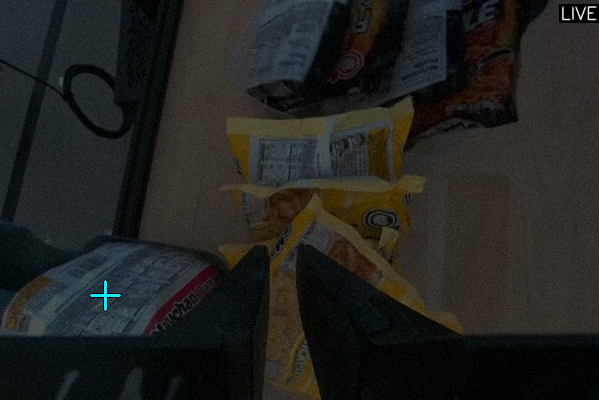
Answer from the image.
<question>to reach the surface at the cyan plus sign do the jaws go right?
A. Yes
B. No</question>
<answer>B</answer>
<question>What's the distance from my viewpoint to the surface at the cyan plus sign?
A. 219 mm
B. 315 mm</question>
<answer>A</answer>
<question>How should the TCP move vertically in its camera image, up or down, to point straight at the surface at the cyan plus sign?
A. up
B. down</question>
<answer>B</answer>
